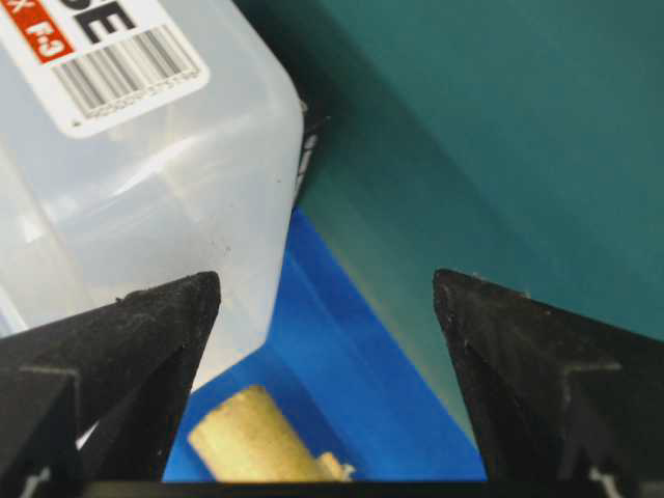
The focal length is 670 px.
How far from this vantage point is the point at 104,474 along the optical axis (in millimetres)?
115

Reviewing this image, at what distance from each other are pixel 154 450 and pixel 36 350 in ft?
0.11

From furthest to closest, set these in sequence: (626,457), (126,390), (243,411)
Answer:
(243,411)
(126,390)
(626,457)

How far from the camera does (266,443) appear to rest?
0.29m

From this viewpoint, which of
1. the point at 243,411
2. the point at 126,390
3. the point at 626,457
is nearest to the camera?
the point at 626,457

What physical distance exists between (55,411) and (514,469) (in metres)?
0.07

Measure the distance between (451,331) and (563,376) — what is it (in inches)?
2.13

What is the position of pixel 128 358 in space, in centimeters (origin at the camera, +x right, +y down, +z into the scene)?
(-3.1, 1.6, 10.6)

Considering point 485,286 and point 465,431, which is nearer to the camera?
point 485,286

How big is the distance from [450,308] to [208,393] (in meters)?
0.23

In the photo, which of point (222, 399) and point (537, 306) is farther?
point (222, 399)

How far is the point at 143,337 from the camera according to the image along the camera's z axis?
112 mm

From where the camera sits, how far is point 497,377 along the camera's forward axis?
12.7 centimetres

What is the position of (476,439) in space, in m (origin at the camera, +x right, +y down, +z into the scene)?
(0.028, 0.034, 0.127)

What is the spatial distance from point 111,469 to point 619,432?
0.269ft

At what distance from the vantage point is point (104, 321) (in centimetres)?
11.1

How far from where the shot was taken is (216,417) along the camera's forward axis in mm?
294

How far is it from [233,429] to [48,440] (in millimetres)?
216

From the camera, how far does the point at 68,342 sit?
100mm

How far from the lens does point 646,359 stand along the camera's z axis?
9.1 centimetres

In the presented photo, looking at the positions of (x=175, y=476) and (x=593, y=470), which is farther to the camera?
(x=175, y=476)

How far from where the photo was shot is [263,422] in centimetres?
29.6

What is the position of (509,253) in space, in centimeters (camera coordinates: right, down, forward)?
(7.8, -0.2, 28.9)
